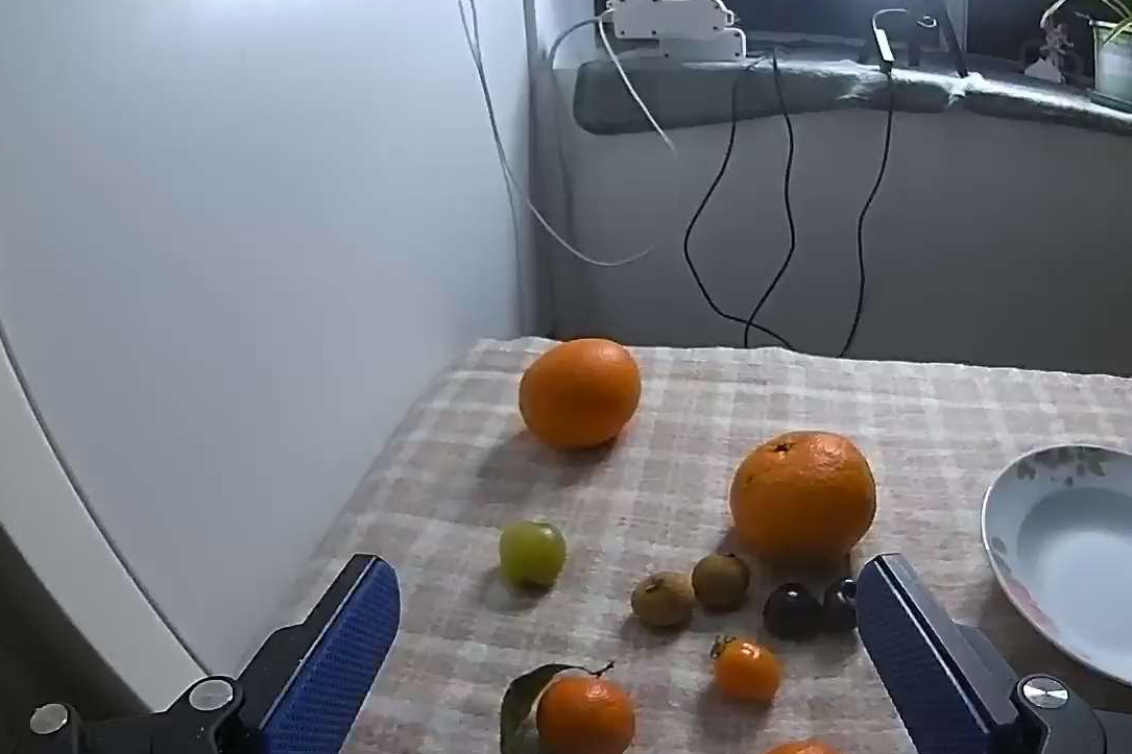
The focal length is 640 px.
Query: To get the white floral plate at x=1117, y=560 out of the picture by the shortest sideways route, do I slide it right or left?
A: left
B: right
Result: B: right
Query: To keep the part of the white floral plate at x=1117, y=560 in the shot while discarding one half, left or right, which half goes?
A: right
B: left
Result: B: left
